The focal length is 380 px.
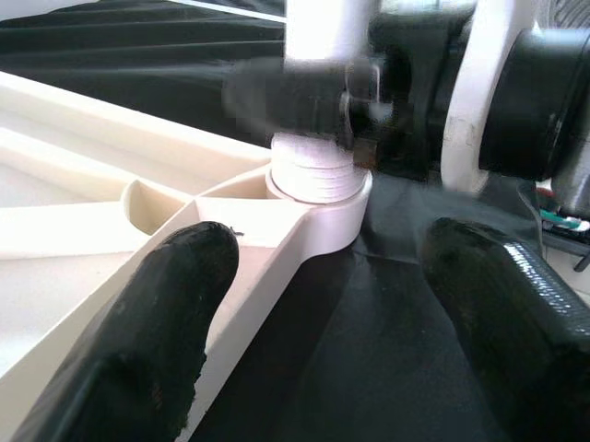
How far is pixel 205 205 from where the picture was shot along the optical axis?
7.12 inches

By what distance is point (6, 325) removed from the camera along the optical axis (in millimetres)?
176

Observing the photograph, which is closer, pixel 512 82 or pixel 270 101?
pixel 512 82

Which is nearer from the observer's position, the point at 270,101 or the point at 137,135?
the point at 270,101

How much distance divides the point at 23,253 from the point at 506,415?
0.230 metres

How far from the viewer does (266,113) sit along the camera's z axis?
5.50 inches

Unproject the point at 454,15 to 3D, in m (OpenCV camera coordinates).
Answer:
(0.043, -0.056, 0.103)

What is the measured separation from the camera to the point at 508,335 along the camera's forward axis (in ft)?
0.219

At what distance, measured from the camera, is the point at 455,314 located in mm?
85

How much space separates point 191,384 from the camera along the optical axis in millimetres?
74

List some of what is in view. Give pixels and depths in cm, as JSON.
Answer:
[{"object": "corner socket", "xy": [334, 227], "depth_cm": 20.0}]

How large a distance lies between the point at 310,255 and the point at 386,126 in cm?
11.4

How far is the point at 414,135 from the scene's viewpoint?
0.114 metres

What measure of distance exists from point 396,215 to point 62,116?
241mm

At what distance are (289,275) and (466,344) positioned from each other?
0.404 feet

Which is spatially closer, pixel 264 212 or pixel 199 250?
pixel 199 250

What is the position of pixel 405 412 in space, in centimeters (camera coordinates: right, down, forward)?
(4.5, 8.1, 15.8)

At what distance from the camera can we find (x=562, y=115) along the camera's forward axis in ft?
0.310
